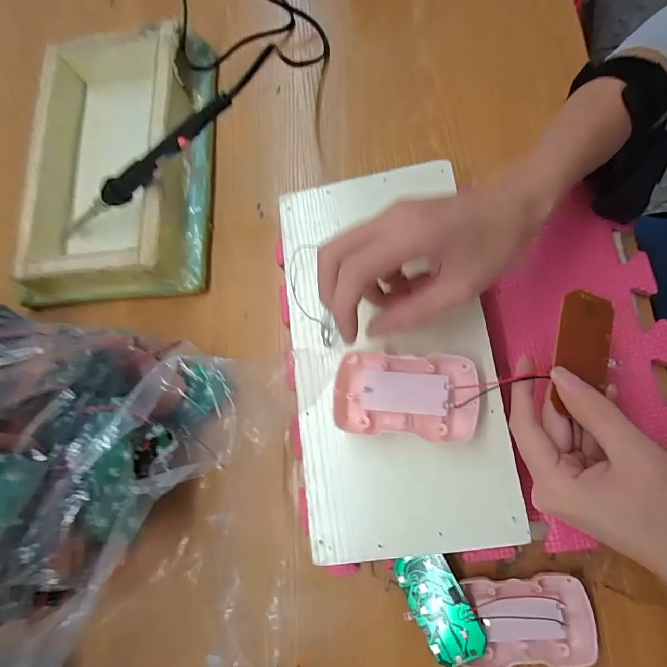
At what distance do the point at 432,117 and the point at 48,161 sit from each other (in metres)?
0.356

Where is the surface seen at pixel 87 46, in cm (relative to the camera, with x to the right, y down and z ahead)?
(-23.0, -26.9, 42.4)

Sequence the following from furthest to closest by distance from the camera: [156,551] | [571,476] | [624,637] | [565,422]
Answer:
[156,551]
[624,637]
[565,422]
[571,476]

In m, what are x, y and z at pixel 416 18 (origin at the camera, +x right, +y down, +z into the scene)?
(0.090, -0.320, 0.427)

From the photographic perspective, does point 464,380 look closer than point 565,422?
No

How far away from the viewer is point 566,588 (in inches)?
8.80

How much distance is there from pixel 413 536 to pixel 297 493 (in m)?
0.104

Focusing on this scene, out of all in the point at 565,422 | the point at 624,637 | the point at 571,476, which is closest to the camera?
the point at 571,476

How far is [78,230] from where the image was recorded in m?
0.395

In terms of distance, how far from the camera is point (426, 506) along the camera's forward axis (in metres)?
0.227

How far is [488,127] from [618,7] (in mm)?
1571

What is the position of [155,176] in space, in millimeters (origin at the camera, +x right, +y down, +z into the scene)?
(-145, -128, 354)

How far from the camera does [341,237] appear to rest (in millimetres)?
209

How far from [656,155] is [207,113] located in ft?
1.090

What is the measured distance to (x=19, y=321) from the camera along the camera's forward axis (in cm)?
32.0

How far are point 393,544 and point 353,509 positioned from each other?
3.2cm

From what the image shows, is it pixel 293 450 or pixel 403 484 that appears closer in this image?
pixel 403 484

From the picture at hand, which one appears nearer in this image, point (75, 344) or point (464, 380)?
point (464, 380)

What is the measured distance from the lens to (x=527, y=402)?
0.654ft

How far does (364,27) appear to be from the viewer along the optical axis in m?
0.429

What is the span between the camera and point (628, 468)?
0.168 m

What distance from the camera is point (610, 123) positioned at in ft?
0.793

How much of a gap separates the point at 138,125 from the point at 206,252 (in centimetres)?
16.4
